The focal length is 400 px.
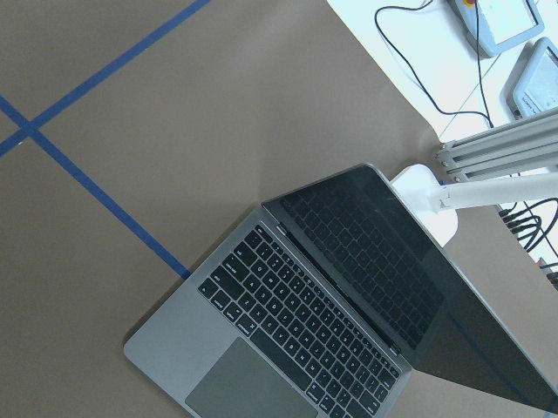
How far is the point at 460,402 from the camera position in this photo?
22.36 inches

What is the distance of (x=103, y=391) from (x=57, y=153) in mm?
239

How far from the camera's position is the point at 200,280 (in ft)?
1.45

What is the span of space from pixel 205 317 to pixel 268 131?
23.3 centimetres

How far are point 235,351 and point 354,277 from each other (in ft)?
0.51

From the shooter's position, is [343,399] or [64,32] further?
[343,399]

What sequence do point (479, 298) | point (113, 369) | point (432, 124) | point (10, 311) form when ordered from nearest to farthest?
point (479, 298) < point (10, 311) < point (113, 369) < point (432, 124)

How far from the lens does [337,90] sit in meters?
0.55

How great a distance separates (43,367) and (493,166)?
578 mm

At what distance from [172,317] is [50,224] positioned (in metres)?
0.15

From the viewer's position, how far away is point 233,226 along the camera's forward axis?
0.47 meters

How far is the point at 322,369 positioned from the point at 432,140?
1.208ft

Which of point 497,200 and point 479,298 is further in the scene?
point 497,200

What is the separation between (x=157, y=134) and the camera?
446mm

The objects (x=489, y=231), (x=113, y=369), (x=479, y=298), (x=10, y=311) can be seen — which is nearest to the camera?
(x=479, y=298)

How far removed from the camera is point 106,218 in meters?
0.41

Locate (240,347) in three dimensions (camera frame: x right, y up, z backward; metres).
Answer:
(-0.043, -0.151, -0.448)

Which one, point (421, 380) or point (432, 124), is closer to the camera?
point (421, 380)

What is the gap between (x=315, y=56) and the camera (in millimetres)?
545

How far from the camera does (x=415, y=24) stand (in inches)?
30.57

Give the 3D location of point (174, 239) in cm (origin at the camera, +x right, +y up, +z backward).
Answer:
(-11.3, -3.2, -43.9)

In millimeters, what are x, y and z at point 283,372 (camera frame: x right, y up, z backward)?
(5, -186, -464)

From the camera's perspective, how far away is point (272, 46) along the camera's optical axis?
52.0cm
